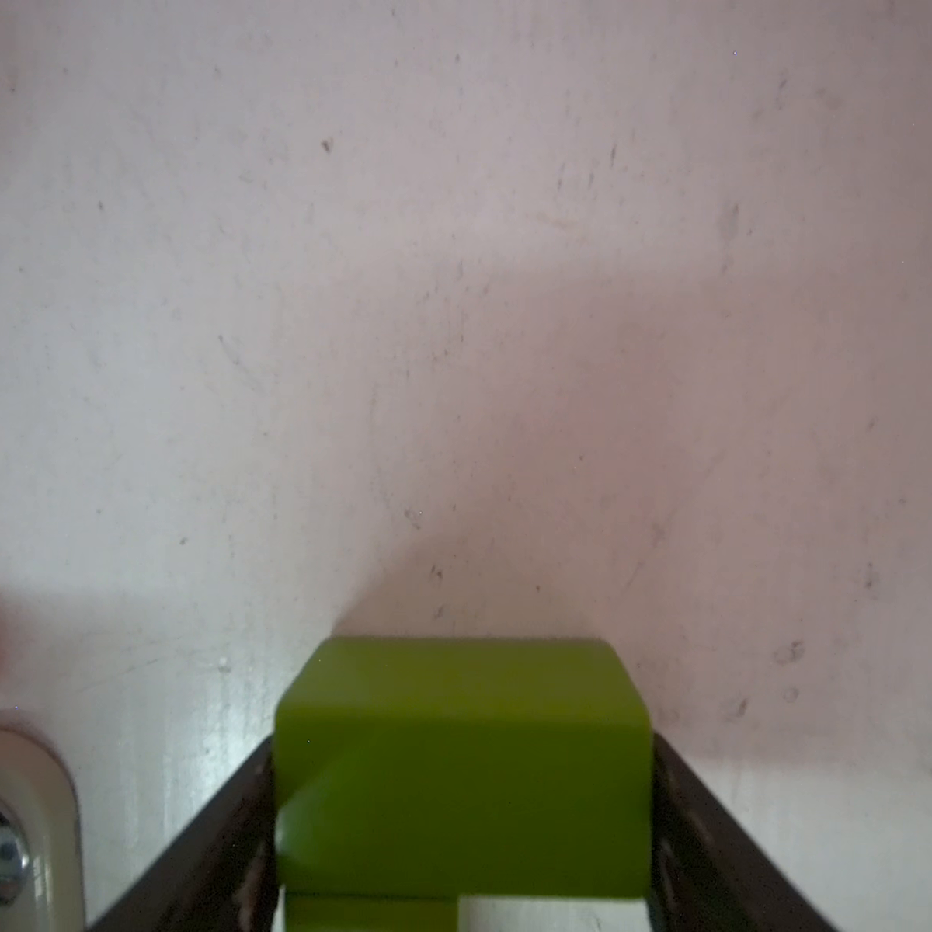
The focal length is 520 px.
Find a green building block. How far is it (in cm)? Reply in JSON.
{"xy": [464, 759], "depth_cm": 8.2}
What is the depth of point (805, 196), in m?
0.104
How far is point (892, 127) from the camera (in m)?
0.103
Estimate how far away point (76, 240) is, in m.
0.106
